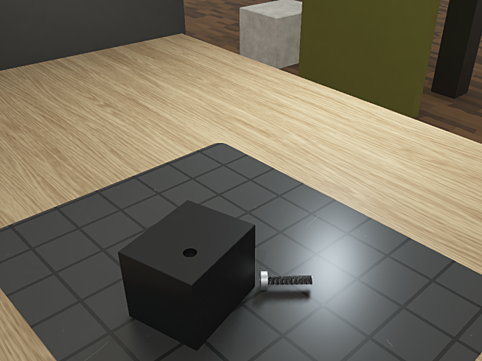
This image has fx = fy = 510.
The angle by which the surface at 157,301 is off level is 90°.
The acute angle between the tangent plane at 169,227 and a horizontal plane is 0°.
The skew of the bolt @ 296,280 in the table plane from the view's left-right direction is 0°.
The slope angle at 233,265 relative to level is 90°.
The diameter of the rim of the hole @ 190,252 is 0.5 inches.
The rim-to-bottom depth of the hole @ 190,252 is 0.2 inches.
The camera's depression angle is 31°.
